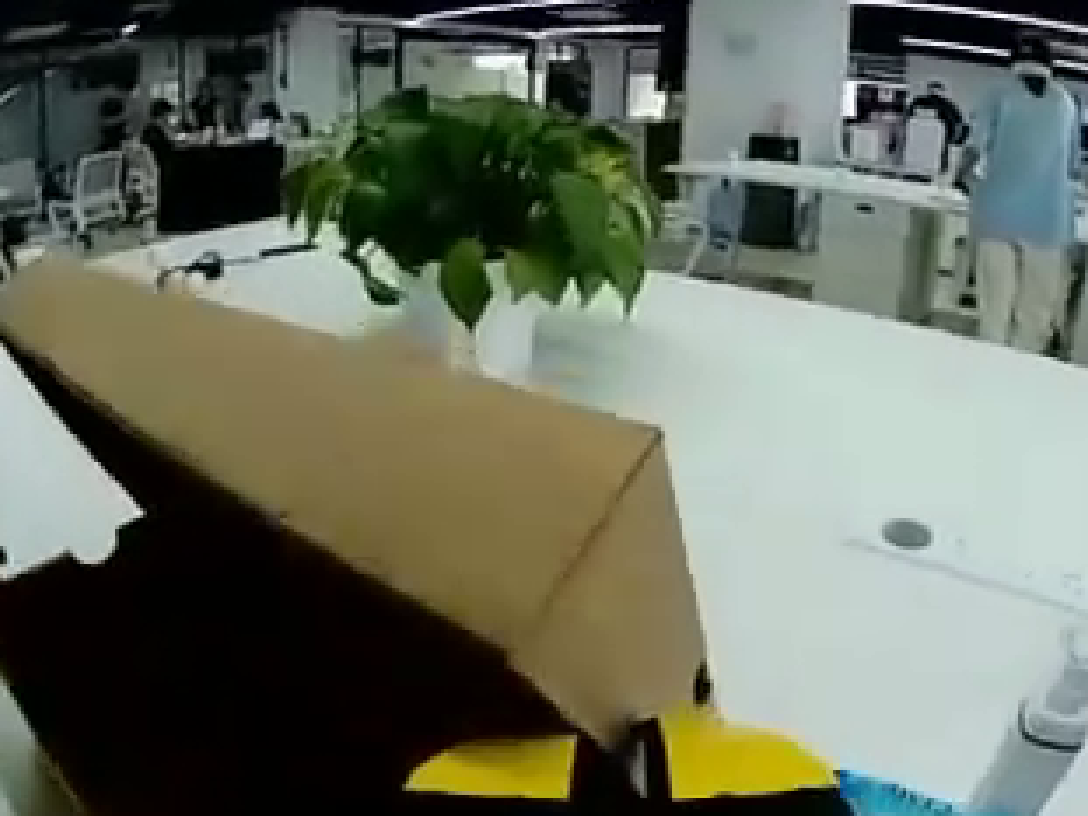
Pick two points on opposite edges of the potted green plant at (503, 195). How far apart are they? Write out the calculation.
Physical span ≈ 25.3 cm
Edges: (396, 303), (579, 120)
Apparent span = √((579 - 396)² + (303 - 120)²) = 259 px
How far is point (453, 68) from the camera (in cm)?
578.9
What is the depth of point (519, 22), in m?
5.69
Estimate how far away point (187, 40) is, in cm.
512.5
